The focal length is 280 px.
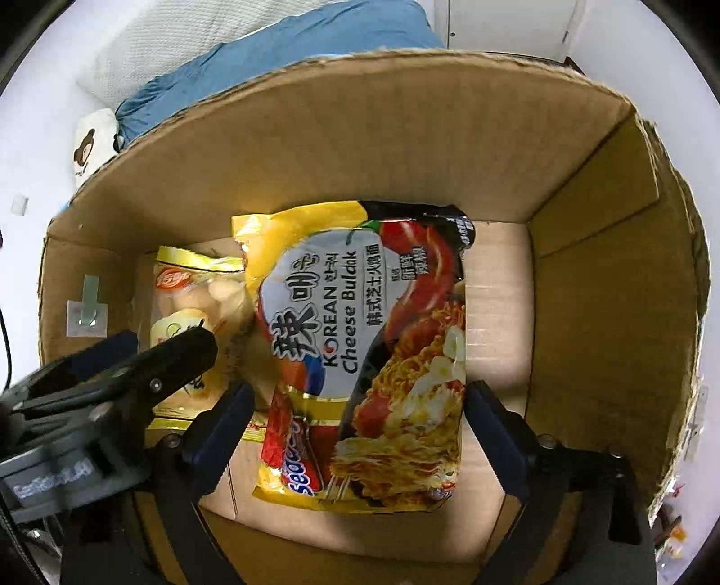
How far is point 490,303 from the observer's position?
0.154 m

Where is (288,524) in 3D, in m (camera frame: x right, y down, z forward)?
(-0.058, 0.183, 0.173)

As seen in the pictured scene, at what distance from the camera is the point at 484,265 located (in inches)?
6.11

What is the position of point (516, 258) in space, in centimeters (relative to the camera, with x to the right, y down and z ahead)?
(9.9, -2.9, 15.2)

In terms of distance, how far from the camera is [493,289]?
15.4 centimetres

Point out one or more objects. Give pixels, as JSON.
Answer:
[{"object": "Korean Cheese Buldak noodle pack", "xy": [369, 351]}, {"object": "open cardboard box", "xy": [585, 315]}, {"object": "biscuit bag", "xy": [194, 306]}]

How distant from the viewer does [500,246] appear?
0.506 feet

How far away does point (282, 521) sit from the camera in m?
0.174

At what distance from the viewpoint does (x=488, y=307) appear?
15.4 cm

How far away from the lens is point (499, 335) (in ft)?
0.498

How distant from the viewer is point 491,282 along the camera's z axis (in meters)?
0.154
